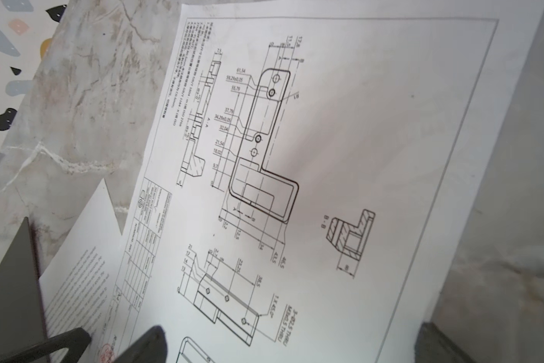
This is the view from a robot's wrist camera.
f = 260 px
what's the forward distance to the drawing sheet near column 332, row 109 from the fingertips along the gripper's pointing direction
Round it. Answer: about 7 centimeters
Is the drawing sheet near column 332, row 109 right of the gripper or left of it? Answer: right
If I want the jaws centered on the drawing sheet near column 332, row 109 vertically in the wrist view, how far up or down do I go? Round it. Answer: up 6 centimeters
